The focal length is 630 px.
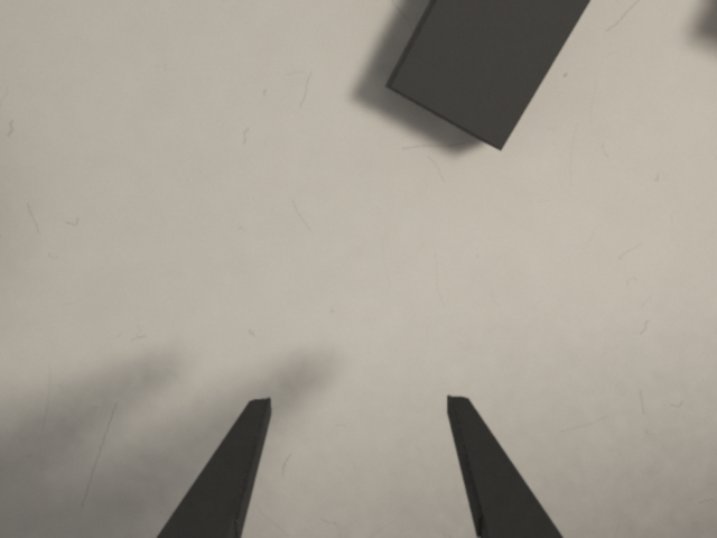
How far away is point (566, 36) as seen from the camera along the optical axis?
157 mm

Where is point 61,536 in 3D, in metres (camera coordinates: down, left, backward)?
(0.094, 0.104, -0.223)

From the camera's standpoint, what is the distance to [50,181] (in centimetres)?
18.7

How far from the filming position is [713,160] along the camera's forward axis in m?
0.186

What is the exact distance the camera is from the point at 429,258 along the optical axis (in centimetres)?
19.4

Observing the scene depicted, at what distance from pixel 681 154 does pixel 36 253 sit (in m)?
0.195

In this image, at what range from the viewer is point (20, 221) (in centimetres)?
19.0

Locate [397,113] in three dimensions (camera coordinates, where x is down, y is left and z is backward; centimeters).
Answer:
(-4.5, -1.1, -18.2)

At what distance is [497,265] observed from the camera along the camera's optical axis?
195 millimetres

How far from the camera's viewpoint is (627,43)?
0.177m

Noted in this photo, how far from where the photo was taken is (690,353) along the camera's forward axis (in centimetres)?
20.4

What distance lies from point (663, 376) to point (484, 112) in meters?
0.110

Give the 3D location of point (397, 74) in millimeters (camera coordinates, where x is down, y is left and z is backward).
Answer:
(-49, -10, -160)

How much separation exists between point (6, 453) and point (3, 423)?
1.1 cm

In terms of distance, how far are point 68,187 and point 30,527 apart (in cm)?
12.3

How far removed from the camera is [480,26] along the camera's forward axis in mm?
157

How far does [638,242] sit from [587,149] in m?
0.034
